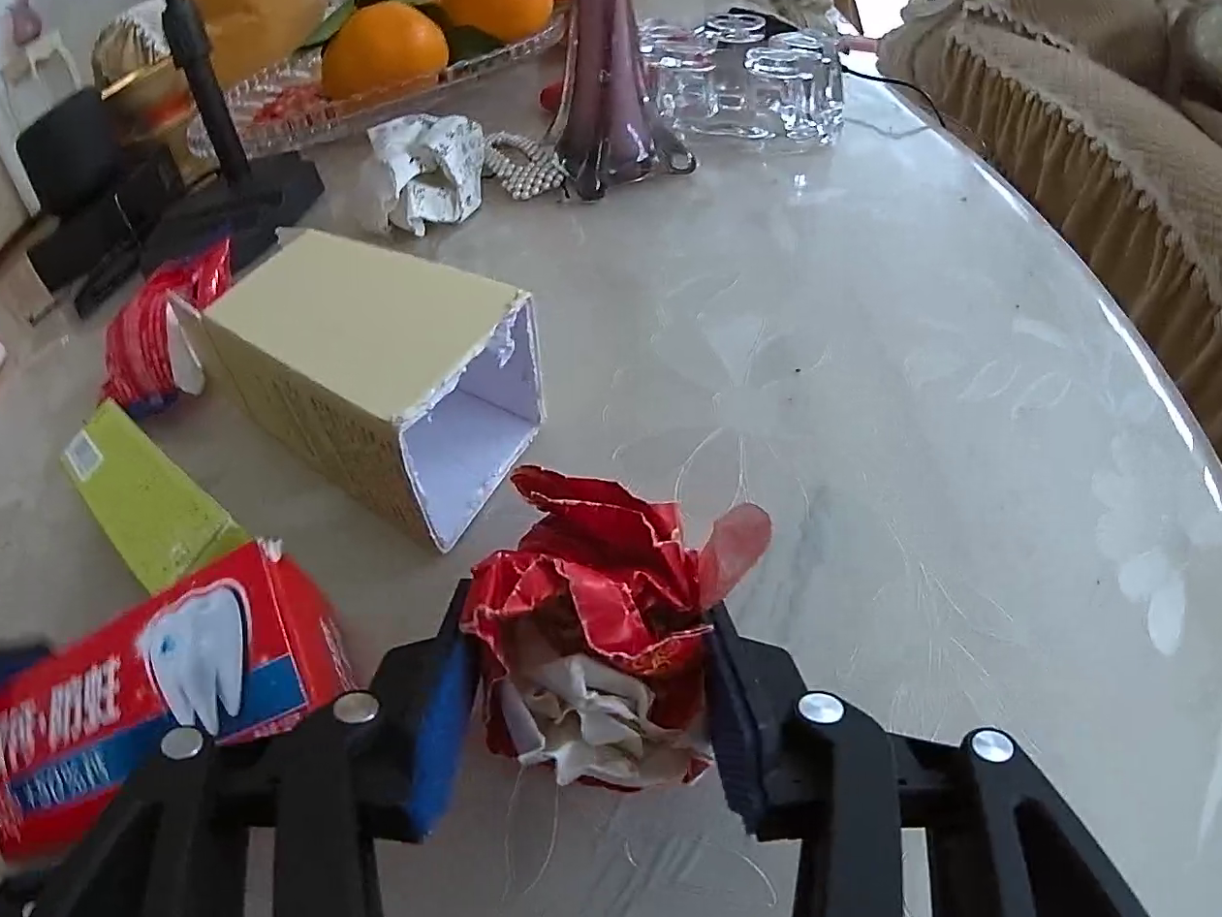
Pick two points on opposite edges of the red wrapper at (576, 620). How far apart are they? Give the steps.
Actual span ≈ 4.1 cm
Edges: (467, 601), (703, 643)
Apparent span = √((703 − 467)² + (643 − 601)²) = 240 px
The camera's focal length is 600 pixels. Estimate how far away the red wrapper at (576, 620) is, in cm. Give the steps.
Distance from the camera = focal length × actual span ÷ apparent span = 600 × 4.1 ÷ 240 = 10.2 cm
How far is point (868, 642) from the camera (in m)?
0.115
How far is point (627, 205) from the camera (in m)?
0.232
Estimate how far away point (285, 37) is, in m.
0.419
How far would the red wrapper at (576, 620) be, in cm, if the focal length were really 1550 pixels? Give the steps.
Distance from the camera = focal length × actual span ÷ apparent span = 1550 × 4.1 ÷ 240 = 26.5 cm
